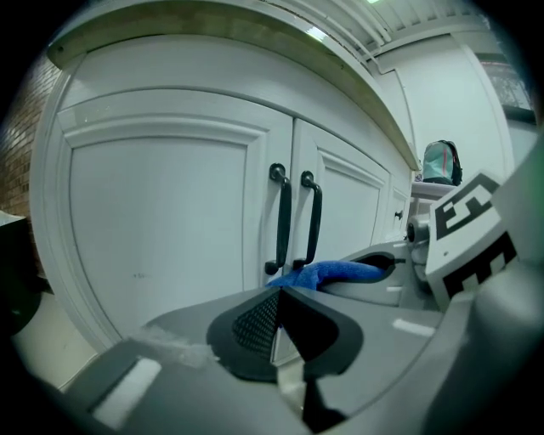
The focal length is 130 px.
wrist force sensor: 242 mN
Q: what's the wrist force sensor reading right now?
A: it's reading 242 mN.
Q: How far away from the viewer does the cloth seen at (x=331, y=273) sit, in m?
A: It's 0.122 m away.
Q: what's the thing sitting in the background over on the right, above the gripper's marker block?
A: it looks like a teal and black backpack.
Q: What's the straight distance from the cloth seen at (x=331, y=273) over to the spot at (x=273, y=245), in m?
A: roughly 0.069 m
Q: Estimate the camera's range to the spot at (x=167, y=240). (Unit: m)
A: The spot at (x=167, y=240) sits about 0.097 m away.
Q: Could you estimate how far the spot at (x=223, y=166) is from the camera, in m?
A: 0.108 m or so.
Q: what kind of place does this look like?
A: a room with white cabinets
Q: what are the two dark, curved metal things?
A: they're cabinet door handles.
